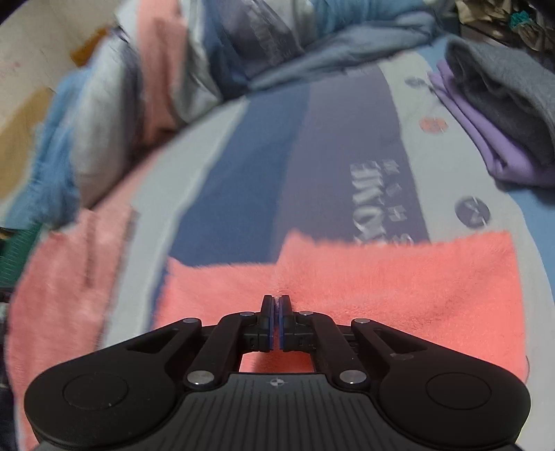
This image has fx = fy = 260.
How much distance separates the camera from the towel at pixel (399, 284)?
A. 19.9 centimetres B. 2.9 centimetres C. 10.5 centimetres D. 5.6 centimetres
A.
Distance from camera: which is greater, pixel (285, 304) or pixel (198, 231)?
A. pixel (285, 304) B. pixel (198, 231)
B.
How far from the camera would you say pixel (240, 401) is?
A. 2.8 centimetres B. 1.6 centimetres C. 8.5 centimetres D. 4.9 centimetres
D.
